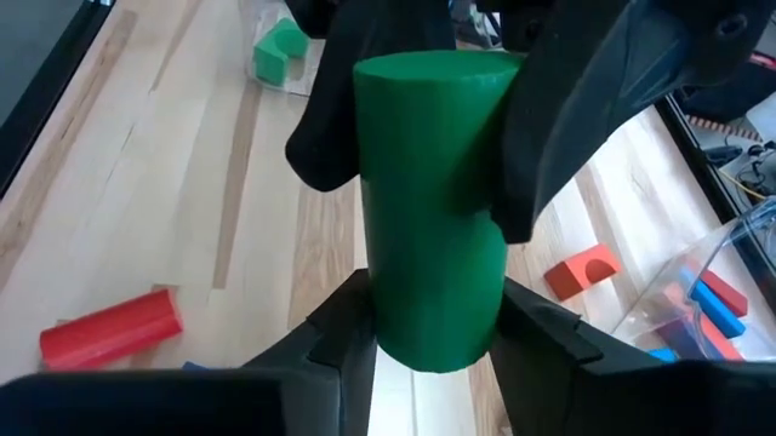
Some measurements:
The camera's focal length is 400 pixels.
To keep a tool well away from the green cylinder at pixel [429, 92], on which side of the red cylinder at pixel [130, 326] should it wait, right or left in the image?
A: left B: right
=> A: left
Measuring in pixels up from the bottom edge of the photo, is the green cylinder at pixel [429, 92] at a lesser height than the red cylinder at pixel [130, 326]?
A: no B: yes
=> A: no
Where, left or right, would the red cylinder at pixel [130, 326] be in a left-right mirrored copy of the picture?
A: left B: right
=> B: right
